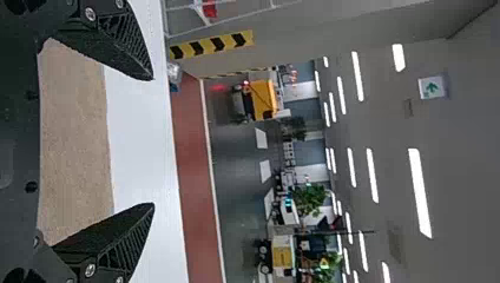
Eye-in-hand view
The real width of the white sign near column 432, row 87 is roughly 0.241 metres.
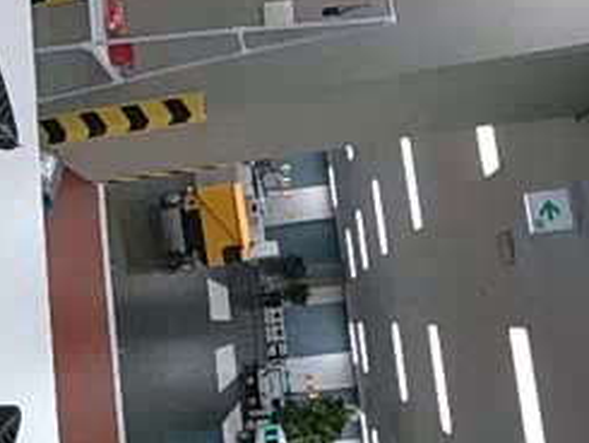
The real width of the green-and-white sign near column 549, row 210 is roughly 0.226 metres.
